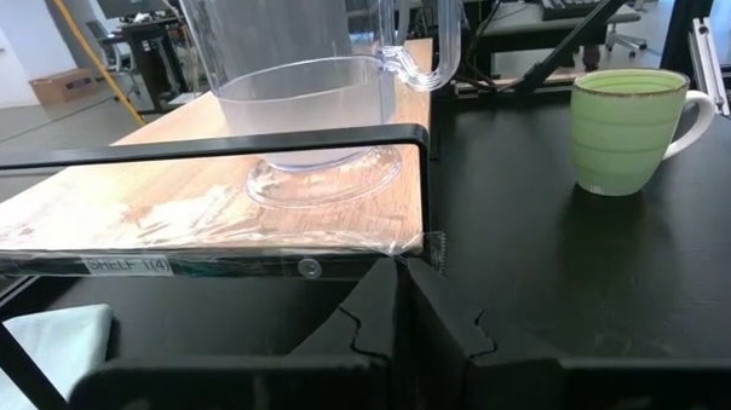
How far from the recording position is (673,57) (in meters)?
0.595

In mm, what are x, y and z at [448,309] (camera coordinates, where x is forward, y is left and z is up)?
(73, -16, -20)

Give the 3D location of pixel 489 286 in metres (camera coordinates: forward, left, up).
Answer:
(0.301, -0.095, -0.063)

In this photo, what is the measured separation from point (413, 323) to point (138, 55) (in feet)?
14.549

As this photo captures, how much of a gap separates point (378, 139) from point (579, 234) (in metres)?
0.306

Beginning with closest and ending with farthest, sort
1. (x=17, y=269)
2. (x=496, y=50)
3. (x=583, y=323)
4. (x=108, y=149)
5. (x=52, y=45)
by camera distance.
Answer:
(x=108, y=149)
(x=17, y=269)
(x=583, y=323)
(x=496, y=50)
(x=52, y=45)

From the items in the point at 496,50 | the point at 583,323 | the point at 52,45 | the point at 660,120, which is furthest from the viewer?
the point at 52,45

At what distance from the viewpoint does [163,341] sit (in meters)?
0.295

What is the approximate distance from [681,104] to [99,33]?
5.004 meters

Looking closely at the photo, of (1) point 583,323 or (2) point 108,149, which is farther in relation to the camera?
(1) point 583,323

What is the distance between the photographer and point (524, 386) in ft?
0.140

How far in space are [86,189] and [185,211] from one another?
0.072 m

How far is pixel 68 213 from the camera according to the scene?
16.4 cm

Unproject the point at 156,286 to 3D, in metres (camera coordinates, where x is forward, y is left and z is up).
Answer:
(0.359, 0.193, -0.075)

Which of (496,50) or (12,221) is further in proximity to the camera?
(496,50)

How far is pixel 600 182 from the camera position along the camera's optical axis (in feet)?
1.237

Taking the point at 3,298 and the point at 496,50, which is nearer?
the point at 3,298

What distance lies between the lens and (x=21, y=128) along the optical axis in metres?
4.247

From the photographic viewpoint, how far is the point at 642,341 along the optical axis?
23.9 centimetres

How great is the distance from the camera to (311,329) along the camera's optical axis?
0.946 ft

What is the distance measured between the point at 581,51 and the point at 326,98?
30.55 inches

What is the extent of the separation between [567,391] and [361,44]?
0.395ft

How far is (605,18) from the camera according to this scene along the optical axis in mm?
598
